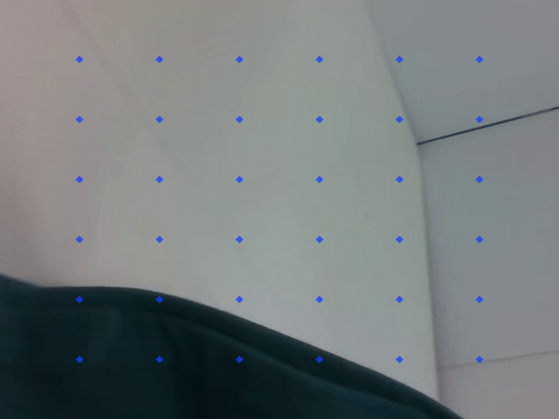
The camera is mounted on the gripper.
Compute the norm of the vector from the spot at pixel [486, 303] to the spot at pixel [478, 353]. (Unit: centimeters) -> 7.0 cm
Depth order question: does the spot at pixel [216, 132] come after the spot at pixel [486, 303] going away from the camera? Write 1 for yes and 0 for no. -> 0
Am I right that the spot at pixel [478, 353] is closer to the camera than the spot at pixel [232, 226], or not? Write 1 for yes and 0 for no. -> 0
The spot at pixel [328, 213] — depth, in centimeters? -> 56.9 cm
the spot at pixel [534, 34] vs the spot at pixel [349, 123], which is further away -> the spot at pixel [534, 34]
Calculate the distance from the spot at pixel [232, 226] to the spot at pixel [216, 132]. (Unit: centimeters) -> 5.3 cm
